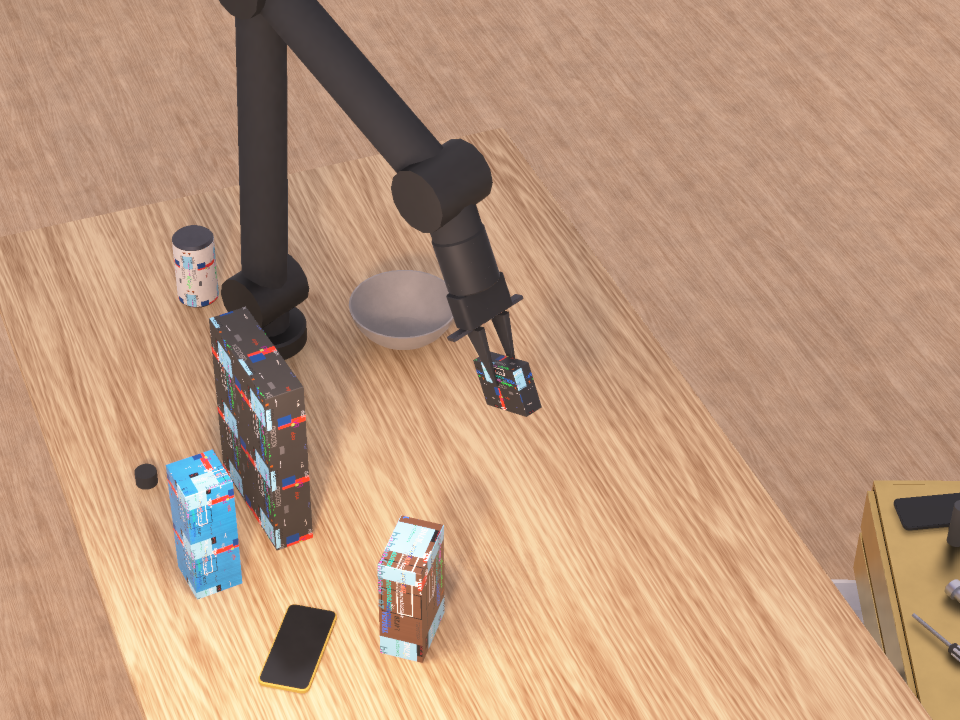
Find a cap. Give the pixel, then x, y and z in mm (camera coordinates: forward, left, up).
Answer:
(146, 476), at (2954, 482, -168)

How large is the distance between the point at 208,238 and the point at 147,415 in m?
0.32

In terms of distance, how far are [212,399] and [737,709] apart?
3.136ft

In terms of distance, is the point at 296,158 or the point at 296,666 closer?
the point at 296,666

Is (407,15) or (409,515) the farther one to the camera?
(407,15)

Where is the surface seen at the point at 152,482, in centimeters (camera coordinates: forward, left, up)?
(296.0, 47.4, -17.7)

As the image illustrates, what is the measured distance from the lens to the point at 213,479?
2700mm

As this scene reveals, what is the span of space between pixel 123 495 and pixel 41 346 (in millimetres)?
375

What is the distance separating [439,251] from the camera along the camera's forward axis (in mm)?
2738

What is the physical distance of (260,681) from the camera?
2.68 meters

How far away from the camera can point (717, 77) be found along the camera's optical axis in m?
5.55

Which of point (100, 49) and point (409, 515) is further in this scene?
point (100, 49)

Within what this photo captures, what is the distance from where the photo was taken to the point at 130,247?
11.169 feet

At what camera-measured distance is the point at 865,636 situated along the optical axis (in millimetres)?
2761

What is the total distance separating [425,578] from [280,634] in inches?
9.52

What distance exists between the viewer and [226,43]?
5661 millimetres

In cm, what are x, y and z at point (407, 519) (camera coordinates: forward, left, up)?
(268.3, 9.5, -20.9)

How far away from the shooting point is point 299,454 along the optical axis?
2.78 meters
